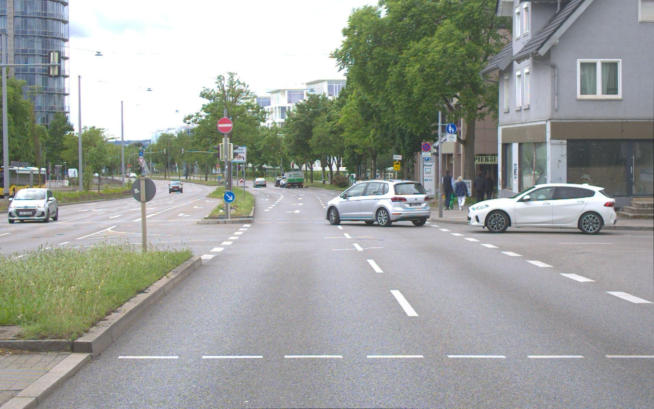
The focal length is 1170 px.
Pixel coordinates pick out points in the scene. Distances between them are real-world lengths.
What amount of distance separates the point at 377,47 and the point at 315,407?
54399 millimetres

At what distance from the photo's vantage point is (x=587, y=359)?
10142 mm

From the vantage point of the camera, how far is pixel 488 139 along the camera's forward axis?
7446cm

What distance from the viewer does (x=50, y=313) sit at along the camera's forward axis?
35.6 feet

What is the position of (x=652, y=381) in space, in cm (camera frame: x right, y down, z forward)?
(253, 139, 901)

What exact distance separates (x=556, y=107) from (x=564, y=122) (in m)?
1.19

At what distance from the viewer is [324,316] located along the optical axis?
13.1m

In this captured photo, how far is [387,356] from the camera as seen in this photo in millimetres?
10315

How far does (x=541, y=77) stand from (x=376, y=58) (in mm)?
16116

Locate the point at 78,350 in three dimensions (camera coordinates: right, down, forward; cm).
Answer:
(-207, 125, 982)

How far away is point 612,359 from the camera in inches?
399

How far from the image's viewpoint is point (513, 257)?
23286 mm

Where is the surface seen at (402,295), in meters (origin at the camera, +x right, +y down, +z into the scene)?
(1.03, 1.26, 15.52)

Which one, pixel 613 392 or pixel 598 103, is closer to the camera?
pixel 613 392

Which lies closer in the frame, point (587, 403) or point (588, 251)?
point (587, 403)

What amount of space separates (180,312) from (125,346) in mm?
2634

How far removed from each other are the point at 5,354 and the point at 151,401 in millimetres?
2228

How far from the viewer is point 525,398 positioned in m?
8.33

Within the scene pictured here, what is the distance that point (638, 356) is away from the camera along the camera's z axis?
1059cm

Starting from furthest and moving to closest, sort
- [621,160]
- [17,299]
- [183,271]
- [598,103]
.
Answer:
[621,160] > [598,103] > [183,271] > [17,299]

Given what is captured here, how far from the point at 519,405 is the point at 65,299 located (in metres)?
5.14

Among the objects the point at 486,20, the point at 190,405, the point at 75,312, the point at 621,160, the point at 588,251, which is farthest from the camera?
the point at 486,20

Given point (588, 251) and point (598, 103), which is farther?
point (598, 103)
